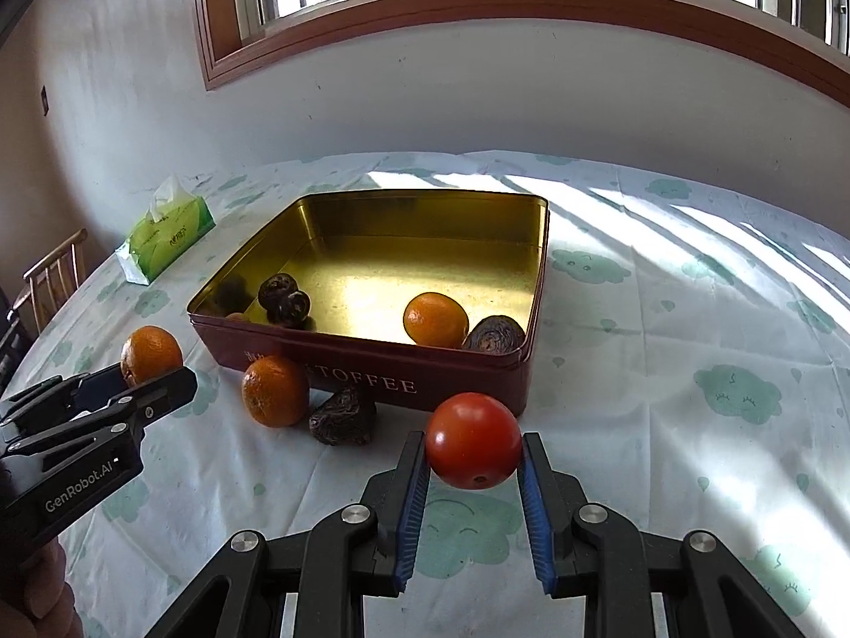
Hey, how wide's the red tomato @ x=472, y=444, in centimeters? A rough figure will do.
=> 3
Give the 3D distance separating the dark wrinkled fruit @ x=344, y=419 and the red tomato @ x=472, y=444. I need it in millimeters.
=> 90
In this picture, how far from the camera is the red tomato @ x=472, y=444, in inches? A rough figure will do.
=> 4
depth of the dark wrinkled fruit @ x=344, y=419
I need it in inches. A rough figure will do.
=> 7
